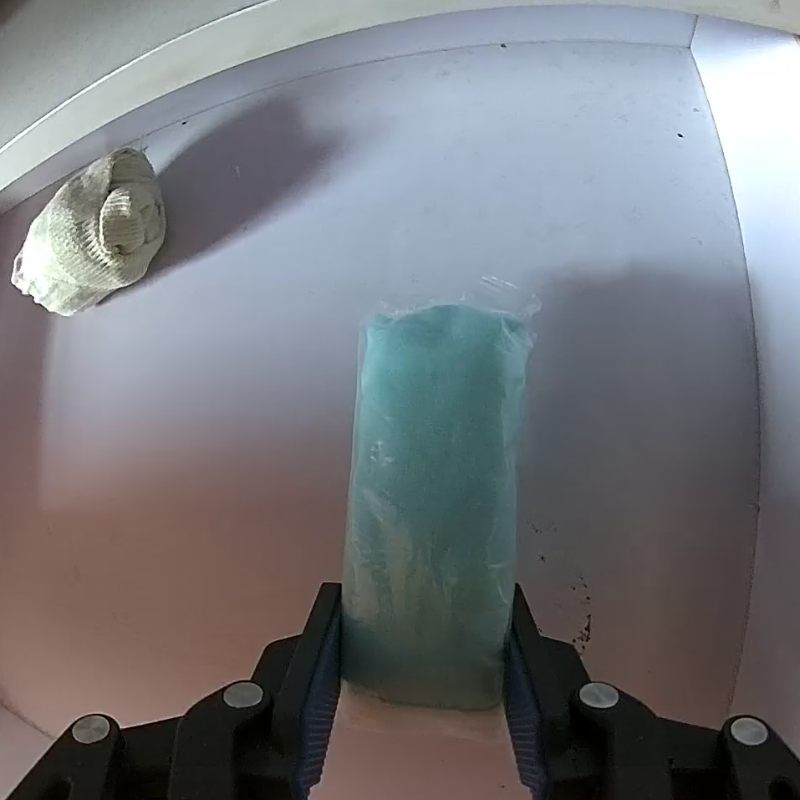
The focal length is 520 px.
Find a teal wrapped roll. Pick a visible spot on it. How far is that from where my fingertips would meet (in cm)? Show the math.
Where the fingertips would meet: pixel (425, 597), depth: about 12.9 cm
Teal wrapped roll: pixel (434, 496), depth: about 10.0 cm
Ahead = object depth - fingertip depth = 10.0 - 12.9 = -2.9 cm
Right of the fingertips: about 0.2 cm
Down from the fingertips: about -2.9 cm
Straight-line distance = sqrt(ahead^2 + right^2 + down^2) = sqrt((-2.9)^2 + 0.2^2 + (-2.9)^2) = 4.1 cm
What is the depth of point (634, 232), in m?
0.152
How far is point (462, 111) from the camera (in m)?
0.169
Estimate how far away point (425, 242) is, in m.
0.170
